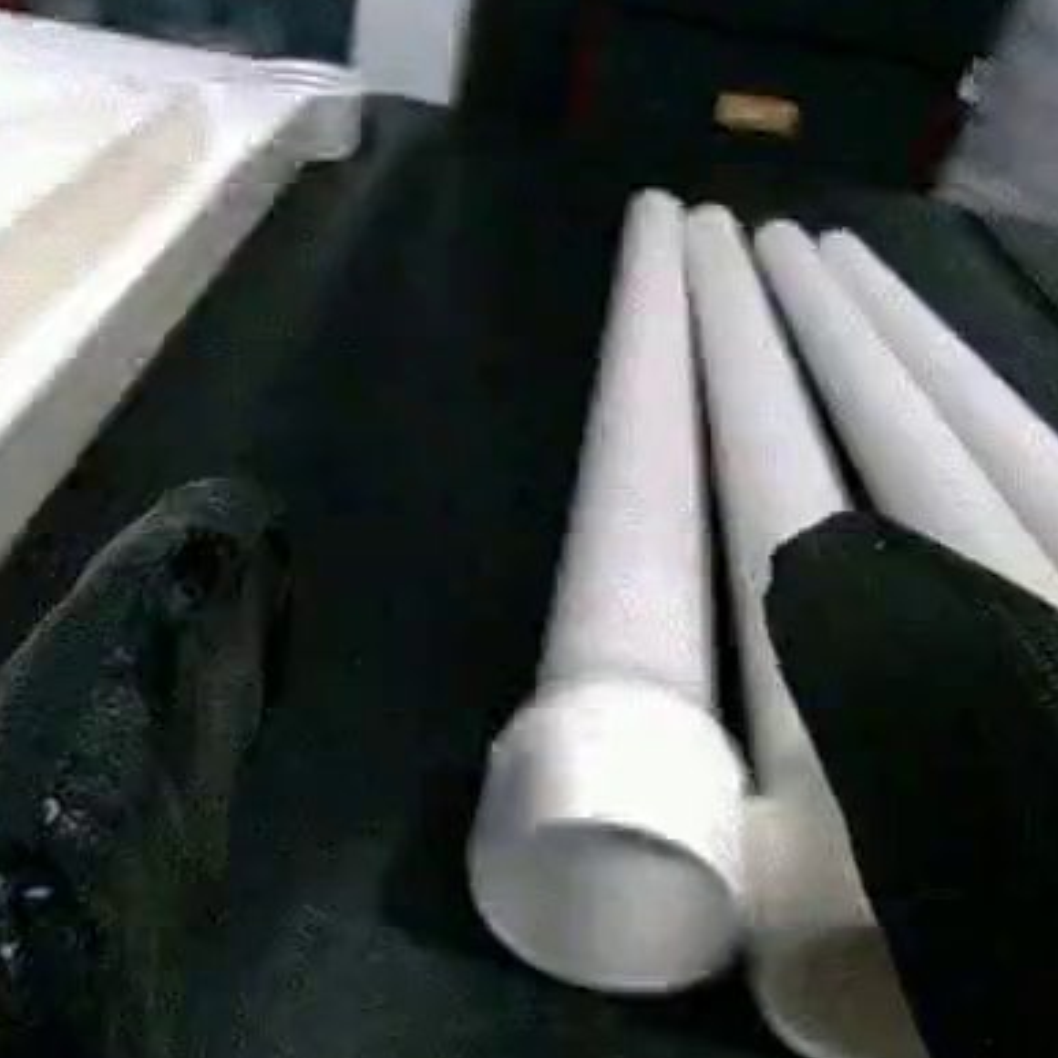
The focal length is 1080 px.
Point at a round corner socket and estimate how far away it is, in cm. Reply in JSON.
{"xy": [602, 854], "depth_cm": 18.9}
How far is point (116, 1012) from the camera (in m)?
0.064
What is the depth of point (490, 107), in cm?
76.7
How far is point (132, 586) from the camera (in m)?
0.080
